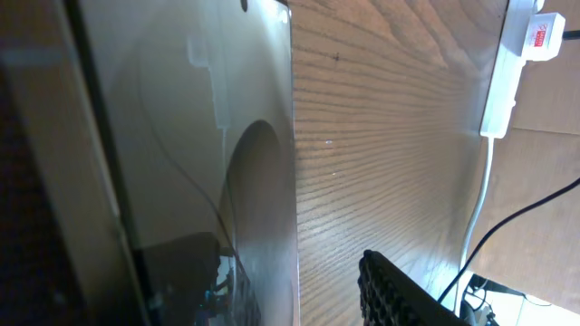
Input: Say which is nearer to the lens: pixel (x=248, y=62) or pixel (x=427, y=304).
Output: pixel (x=427, y=304)
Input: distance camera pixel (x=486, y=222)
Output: about 771 mm
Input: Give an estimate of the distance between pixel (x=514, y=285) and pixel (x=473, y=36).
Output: about 779 mm
